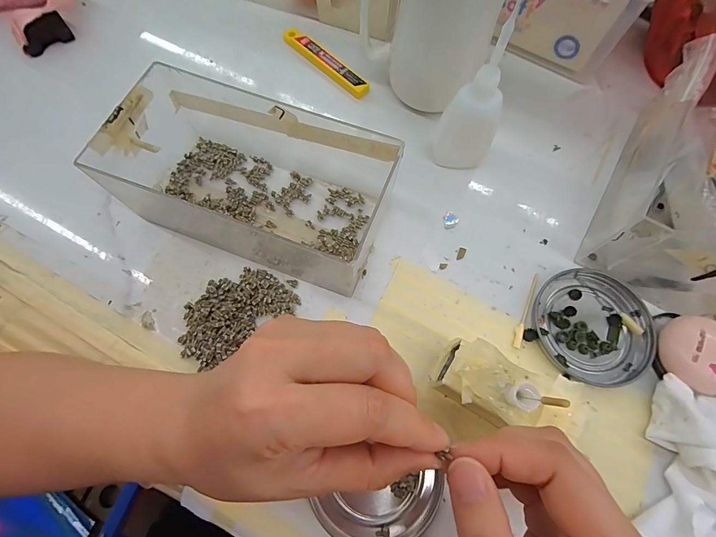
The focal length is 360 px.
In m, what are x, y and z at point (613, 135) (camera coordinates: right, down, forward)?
(0.224, -0.116, 0.313)

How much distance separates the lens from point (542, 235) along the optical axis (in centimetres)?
27.6

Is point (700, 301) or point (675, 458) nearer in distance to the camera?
point (675, 458)

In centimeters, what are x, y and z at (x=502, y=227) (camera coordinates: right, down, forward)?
(11.2, -3.2, 27.8)

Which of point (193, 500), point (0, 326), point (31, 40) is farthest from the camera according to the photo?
point (31, 40)

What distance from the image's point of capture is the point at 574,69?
0.328m

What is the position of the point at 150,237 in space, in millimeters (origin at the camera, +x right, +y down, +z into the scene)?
(-158, -24, 273)

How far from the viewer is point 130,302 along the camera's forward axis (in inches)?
9.98

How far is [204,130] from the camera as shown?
0.998 feet

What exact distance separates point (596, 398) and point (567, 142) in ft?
0.687

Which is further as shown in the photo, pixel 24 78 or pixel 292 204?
pixel 24 78

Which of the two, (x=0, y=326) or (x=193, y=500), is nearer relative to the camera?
(x=193, y=500)

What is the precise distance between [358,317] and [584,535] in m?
0.159

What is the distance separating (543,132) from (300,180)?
216mm

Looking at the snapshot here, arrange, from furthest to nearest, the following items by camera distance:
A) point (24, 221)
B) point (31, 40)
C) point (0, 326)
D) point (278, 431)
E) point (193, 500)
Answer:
point (31, 40), point (24, 221), point (0, 326), point (193, 500), point (278, 431)

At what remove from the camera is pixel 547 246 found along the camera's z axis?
273 mm

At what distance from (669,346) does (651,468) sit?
77 millimetres

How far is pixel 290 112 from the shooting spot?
23.2 centimetres

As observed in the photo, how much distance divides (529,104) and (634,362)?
22.8cm

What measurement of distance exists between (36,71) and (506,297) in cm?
47.2

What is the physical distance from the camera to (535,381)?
0.208m

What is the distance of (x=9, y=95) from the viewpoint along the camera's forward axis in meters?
0.347

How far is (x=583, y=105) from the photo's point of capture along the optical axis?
0.325 metres
